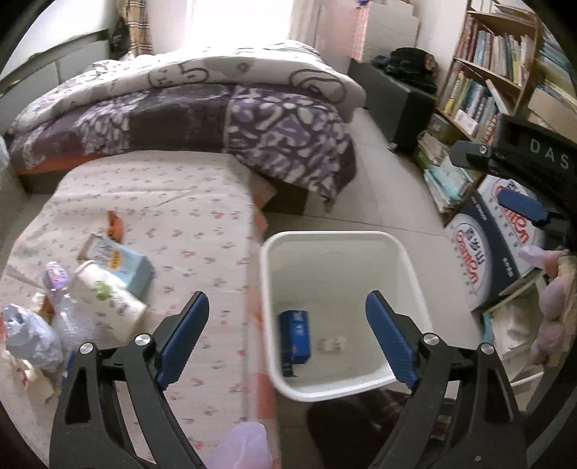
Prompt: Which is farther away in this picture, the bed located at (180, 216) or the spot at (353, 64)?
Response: The spot at (353, 64)

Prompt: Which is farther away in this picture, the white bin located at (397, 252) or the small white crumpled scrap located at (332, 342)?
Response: The small white crumpled scrap

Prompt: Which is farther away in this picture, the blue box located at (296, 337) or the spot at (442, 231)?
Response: The spot at (442, 231)

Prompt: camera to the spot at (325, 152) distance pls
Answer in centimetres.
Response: 44.9 cm

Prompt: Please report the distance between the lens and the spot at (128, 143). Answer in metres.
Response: 0.425 m

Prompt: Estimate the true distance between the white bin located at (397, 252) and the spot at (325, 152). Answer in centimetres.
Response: 25.8 cm

